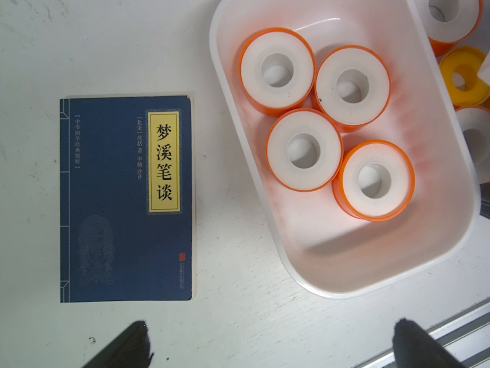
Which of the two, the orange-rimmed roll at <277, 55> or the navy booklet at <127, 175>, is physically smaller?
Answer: The orange-rimmed roll
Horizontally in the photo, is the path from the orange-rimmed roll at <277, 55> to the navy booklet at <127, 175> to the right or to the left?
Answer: Left
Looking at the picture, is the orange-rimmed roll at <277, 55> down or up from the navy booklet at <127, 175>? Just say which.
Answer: Up
